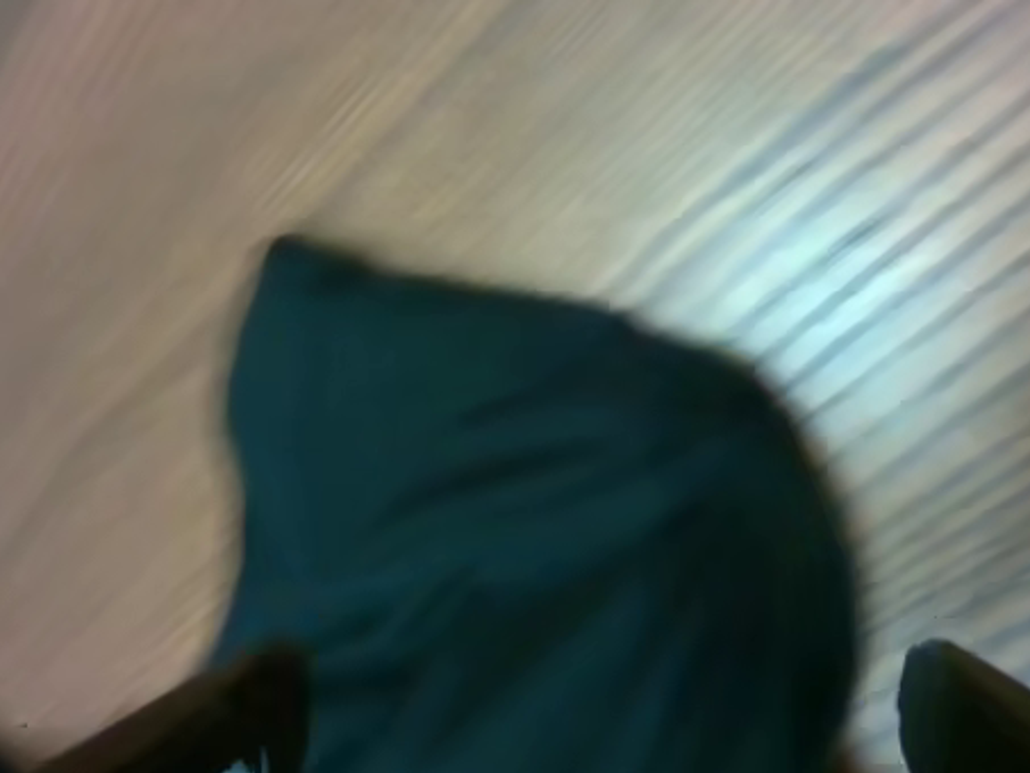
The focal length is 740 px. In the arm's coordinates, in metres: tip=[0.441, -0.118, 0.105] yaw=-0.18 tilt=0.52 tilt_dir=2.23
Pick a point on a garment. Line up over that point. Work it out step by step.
Garment: at (546, 564)
Going straight down, the gripper lands at: (762, 506)
Offset right in the image ~ -0.064 m
Offset up in the image ~ -0.024 m
Image right, in the arm's axes = (cos(yaw), sin(yaw)) = (cos(-0.18), sin(-0.18)) = (0.984, -0.179)
Image up, in the arm's axes = (-sin(yaw), cos(yaw)) = (0.179, 0.984)
Move = offset right * image right + offset up * image up = -0.064 * (0.984, -0.179) + (-0.024) * (0.179, 0.984) = (-0.067, -0.012) m
Target = tip + move = (0.441, -0.118) + (-0.067, -0.012) = (0.374, -0.130) m
Length of the move = sqrt((-0.067)**2 + (-0.012)**2) = 0.068 m
Lined up to begin with (within 0.02 m)? 0.068 >= 0.02, so no
